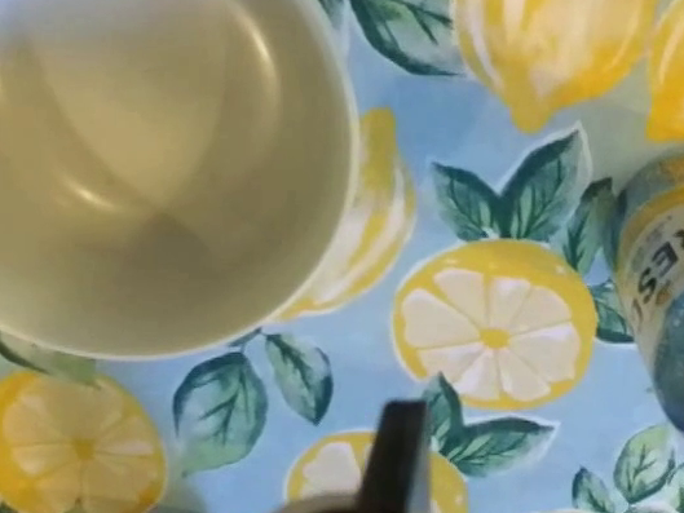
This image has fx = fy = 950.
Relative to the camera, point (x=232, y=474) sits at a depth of 400 mm.
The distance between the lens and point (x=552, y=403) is 373 mm.
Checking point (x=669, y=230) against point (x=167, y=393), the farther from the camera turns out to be point (x=167, y=393).
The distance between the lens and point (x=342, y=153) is 283 mm.
